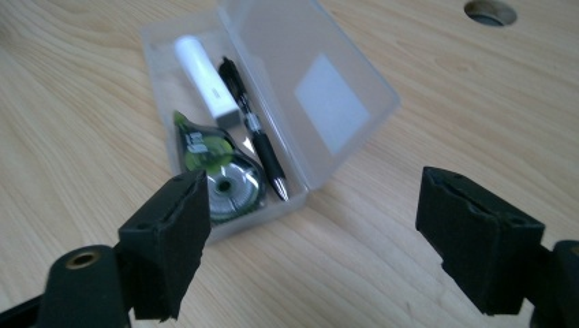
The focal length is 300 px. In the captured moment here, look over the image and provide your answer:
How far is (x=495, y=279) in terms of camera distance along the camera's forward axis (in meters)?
0.067

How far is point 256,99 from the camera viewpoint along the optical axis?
0.789 ft

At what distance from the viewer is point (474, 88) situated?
24.2 cm

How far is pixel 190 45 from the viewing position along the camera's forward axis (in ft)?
0.792

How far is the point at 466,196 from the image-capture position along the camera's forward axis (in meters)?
0.075

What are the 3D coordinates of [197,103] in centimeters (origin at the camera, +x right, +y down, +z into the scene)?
(-7.4, -4.9, 23.9)

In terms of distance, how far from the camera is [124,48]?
27.8 cm

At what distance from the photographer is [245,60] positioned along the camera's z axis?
10.23 inches

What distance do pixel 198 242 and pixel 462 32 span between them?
0.311 meters

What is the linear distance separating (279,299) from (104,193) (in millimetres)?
135

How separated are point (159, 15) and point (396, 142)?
0.270 metres

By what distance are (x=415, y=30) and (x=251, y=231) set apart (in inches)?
9.63

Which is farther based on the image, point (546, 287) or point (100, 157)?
point (100, 157)

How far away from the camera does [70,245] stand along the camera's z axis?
17.9 cm

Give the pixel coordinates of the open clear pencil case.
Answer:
(273, 111)

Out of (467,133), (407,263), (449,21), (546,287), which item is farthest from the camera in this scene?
(449,21)

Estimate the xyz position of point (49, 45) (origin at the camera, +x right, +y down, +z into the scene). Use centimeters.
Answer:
(-23.0, -11.3, 28.4)

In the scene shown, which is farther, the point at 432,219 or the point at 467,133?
the point at 467,133
